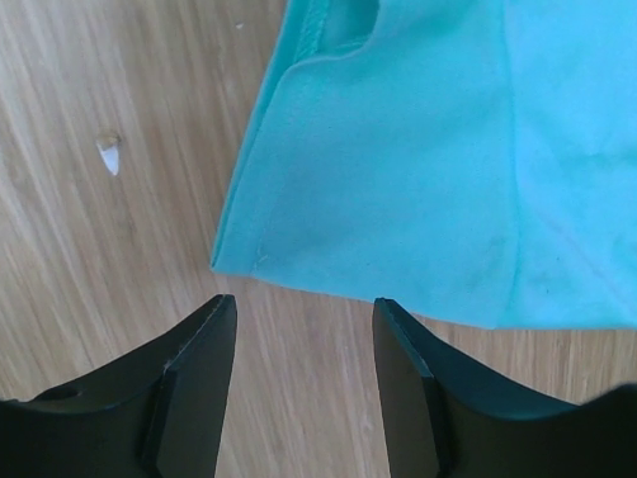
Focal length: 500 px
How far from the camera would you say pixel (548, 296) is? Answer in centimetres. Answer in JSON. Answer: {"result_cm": 24.4}
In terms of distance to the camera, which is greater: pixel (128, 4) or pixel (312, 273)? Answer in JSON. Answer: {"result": "pixel (312, 273)"}
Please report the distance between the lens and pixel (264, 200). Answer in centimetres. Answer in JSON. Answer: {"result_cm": 18.8}
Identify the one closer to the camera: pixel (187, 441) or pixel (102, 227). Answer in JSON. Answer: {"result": "pixel (187, 441)"}
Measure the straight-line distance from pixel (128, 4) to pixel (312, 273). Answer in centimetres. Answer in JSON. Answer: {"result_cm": 11.7}
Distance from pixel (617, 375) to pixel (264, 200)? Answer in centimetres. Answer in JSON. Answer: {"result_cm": 24.6}
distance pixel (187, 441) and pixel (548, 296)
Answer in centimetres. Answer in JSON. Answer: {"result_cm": 20.5}
